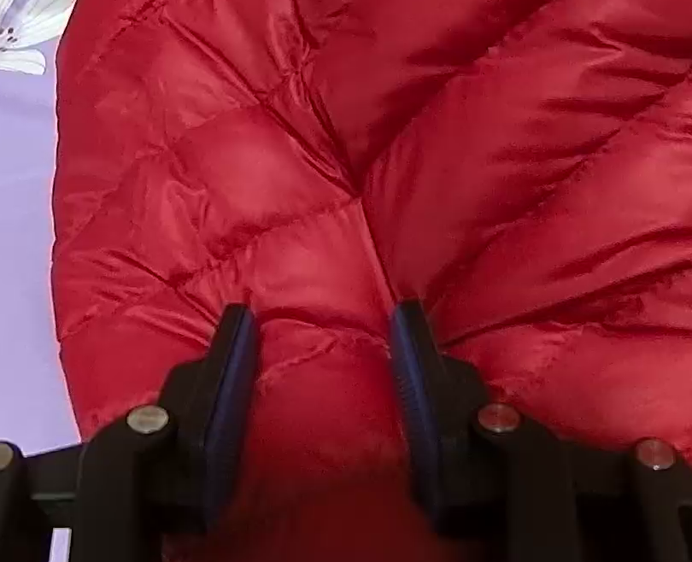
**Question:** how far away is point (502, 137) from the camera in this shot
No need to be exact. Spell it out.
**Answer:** eleven centimetres

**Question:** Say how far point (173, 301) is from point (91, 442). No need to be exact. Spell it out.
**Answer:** five centimetres

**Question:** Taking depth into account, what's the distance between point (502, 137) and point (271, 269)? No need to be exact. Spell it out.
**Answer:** six centimetres

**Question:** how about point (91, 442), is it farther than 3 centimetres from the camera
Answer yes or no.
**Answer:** yes

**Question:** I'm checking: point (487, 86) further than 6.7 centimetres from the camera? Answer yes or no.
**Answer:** yes

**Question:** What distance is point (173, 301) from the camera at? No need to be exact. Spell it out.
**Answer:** twelve centimetres

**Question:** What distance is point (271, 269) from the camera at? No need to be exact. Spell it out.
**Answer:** thirteen centimetres

